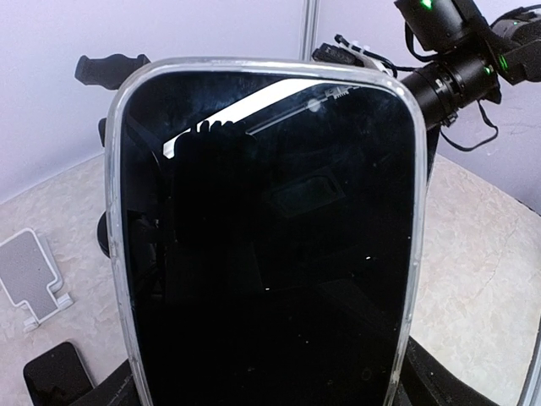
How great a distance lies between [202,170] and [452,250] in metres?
0.398

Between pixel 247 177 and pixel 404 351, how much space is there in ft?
0.204

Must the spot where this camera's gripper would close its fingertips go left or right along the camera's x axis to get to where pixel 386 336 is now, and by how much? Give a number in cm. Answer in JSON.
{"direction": "right", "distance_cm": 2.9}

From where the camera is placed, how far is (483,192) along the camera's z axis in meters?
0.462

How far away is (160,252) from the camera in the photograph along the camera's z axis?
61 millimetres

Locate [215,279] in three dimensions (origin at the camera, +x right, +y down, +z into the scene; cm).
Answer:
(-1.2, 1.7, 6.3)

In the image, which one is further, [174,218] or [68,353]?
[68,353]

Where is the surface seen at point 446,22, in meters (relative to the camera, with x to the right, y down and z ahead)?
(0.158, -0.163, 0.202)

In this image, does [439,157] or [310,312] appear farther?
[439,157]

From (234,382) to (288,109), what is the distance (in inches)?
2.59

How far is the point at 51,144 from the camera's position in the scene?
42.8cm

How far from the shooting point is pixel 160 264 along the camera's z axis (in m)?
0.061

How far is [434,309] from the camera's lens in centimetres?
28.6

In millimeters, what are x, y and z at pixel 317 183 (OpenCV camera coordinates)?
(10, -4, 64)

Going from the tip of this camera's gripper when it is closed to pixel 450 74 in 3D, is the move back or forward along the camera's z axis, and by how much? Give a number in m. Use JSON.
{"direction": "forward", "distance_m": 0.129}

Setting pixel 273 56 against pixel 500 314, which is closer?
pixel 500 314

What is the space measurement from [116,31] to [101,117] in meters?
0.161

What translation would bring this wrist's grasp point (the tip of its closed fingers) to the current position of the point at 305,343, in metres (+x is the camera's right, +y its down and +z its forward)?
(0.007, -0.017, -0.028)

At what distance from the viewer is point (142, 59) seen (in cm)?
23.5

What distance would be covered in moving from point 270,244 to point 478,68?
27.9 centimetres

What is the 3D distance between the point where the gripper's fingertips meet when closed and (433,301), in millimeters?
276

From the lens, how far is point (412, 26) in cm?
22.5

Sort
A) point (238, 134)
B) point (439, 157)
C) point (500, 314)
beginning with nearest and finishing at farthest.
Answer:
point (238, 134) → point (500, 314) → point (439, 157)

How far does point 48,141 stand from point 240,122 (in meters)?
0.540

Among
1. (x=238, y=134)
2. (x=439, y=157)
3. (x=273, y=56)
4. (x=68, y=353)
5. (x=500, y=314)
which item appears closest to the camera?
(x=238, y=134)

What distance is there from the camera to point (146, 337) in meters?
0.060

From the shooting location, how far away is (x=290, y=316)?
0.066 metres
